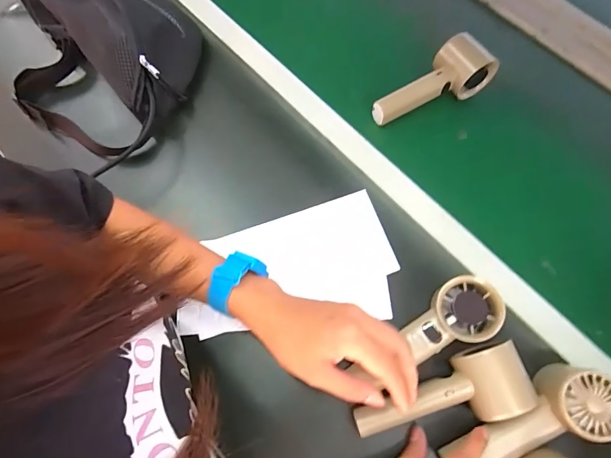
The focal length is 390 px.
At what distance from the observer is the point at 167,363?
253 mm

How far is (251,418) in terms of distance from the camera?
1.297ft

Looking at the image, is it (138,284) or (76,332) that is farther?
(138,284)

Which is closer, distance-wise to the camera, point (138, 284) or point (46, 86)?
point (138, 284)

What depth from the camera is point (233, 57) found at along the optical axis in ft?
1.641

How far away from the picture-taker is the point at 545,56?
0.548 m

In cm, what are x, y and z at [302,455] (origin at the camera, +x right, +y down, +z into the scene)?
(-0.3, 21.9, 37.5)

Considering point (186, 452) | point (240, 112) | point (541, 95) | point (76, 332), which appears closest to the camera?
point (76, 332)

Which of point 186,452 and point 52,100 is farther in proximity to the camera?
point 52,100

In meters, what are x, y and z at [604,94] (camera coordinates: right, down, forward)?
(0.400, -0.181, 0.520)

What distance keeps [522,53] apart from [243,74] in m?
0.406

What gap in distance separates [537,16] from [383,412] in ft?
1.846

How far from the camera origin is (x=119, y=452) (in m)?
0.205

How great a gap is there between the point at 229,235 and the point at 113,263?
0.661 ft

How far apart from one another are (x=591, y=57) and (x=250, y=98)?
0.456 m

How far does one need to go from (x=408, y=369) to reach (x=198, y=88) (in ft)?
1.312

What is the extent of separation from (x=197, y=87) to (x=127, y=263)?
12.43 inches

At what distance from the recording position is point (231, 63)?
1.624 ft

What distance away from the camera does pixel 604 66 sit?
0.512 meters

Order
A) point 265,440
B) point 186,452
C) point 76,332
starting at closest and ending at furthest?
point 76,332
point 186,452
point 265,440

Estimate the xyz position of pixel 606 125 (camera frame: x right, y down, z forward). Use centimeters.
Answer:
(40.7, -14.0, 52.4)

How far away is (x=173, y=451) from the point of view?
0.745 ft

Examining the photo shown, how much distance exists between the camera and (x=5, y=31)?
579mm
